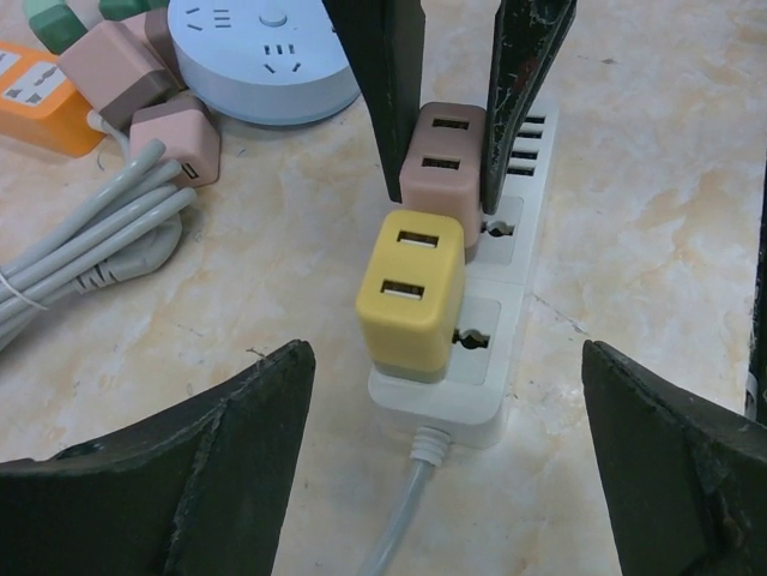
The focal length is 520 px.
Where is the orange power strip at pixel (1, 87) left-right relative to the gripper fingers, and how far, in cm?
left 26.8 centimetres
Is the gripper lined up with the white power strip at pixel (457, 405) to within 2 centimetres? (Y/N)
N
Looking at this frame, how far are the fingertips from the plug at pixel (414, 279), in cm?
2.4 centimetres
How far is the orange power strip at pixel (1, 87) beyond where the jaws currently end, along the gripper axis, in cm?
21.0 centimetres
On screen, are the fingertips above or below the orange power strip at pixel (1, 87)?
below
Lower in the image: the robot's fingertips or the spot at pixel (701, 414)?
the spot at pixel (701, 414)
